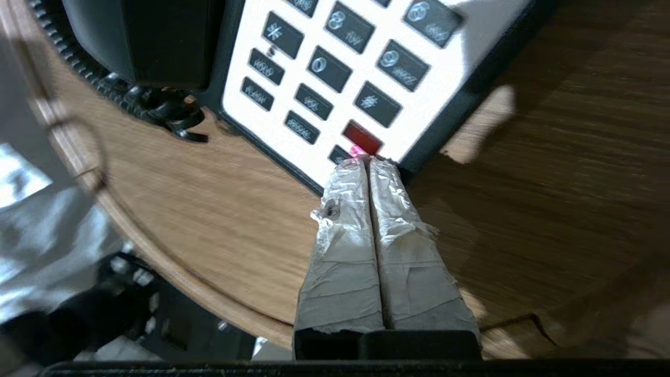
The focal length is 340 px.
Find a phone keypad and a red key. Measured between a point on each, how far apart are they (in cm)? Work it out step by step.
Phone keypad: pixel (339, 78), depth ≈ 11.1 cm
Red key: pixel (361, 137), depth ≈ 12.0 cm
Gap in the image plane ≈ 2.0 cm
Depth gap = 12.0 - 11.1 = 0.9 cm
Straight-line distance = sqrt(gap in the image plane^2 + depth gap^2) = sqrt(2.0^2 + 0.9^2) = 2.2 cm
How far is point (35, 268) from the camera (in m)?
0.57
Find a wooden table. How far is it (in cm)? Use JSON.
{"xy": [523, 184], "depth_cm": 13.4}
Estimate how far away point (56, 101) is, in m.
0.25
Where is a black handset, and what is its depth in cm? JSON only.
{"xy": [141, 39], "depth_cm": 11.4}
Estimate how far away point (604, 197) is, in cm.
12.4
